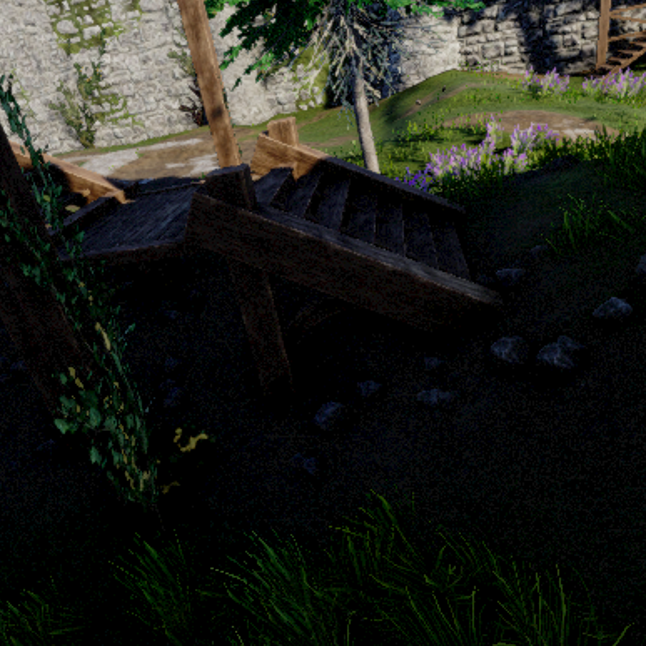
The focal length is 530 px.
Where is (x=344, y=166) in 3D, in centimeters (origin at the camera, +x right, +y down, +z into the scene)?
(27, -222, 777)

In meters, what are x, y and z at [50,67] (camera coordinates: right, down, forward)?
(-15.52, -14.43, 29.96)

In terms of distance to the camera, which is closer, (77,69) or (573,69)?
(573,69)

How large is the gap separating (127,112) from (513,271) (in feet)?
101

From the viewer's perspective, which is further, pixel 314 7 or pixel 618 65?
pixel 618 65

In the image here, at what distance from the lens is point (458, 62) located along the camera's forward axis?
83.6ft

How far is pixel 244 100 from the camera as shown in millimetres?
28854

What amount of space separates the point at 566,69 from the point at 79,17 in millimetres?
24563

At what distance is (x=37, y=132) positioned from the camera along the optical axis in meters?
31.7

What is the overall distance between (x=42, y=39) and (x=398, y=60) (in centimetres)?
1964

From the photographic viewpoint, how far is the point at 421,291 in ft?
17.2

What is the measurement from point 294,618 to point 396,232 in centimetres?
459

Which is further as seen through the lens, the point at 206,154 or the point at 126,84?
the point at 126,84

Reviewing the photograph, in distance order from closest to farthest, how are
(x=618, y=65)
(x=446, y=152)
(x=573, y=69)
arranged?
(x=446, y=152) → (x=618, y=65) → (x=573, y=69)

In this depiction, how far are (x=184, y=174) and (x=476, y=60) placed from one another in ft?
46.9

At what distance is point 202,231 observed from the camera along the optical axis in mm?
5167

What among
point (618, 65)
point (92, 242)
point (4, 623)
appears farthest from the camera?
point (618, 65)

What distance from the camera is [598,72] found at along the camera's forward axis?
76.8 ft

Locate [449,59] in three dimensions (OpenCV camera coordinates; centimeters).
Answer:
(557, -1184, 2522)

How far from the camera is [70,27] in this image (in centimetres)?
2892

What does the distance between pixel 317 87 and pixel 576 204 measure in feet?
84.4

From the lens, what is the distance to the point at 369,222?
6.67 m

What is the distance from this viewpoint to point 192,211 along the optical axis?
5080 millimetres
